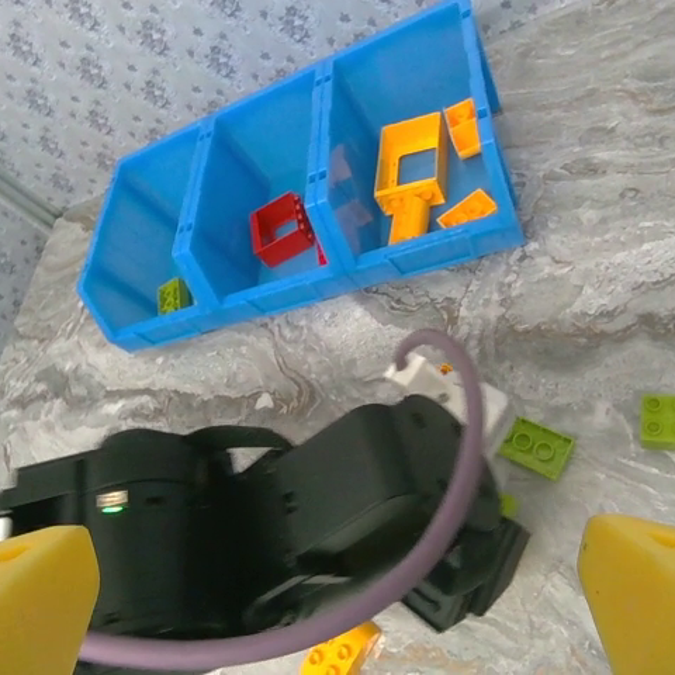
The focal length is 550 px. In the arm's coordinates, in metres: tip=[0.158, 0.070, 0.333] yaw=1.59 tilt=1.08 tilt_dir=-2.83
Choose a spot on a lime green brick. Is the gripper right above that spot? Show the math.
Lime green brick: pixel (533, 446)
Where the gripper would land: (591, 641)
Gap right in the picture ≈ -0.008 m
Gap up in the picture ≈ 0.123 m
Picture right, in the arm's axes = (cos(yaw), sin(yaw)) = (cos(1.59), sin(1.59)) = (-0.019, 1.000)
Picture up, in the arm's axes = (-sin(yaw), cos(yaw)) = (-1.000, -0.019)
Move = gap right × picture right + gap up × picture up = -0.008 × (-0.019, 1.000) + 0.123 × (-1.000, -0.019) = (-0.123, -0.010) m
Target = tip + move = (0.158, 0.070) + (-0.123, -0.010) = (0.035, 0.060) m
Length of the move = √((-0.123)² + (-0.010)²) = 0.123 m
Lined up (within 0.02 m)? 0.123 ≥ 0.02, so no
